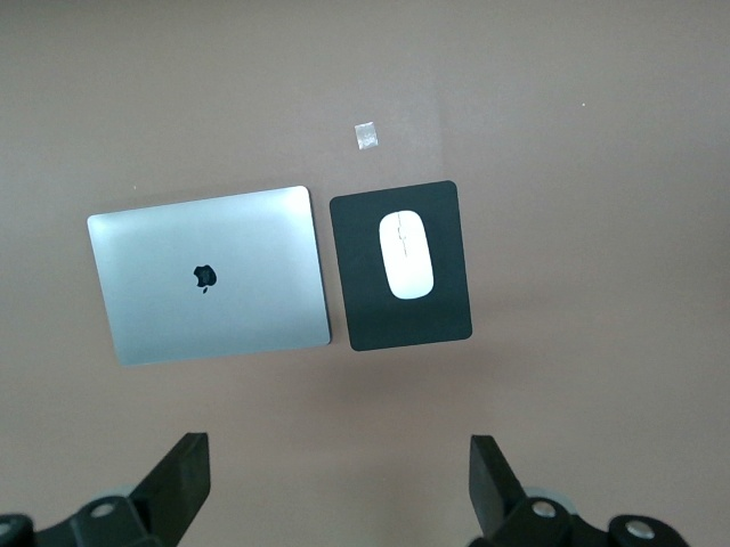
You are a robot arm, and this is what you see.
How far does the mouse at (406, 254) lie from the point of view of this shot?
57.6 cm
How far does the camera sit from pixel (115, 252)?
59.4 cm
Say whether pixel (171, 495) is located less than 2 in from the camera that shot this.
no
